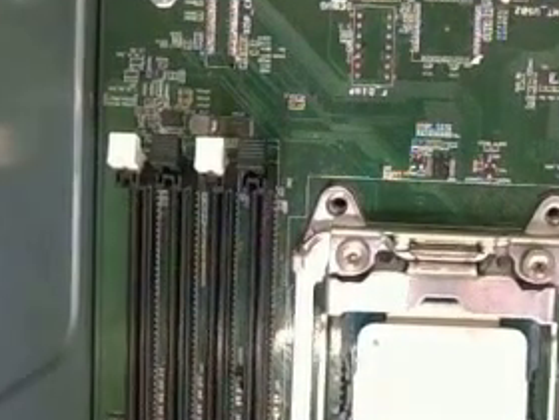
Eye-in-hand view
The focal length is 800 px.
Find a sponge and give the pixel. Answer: I don't see a sponge.
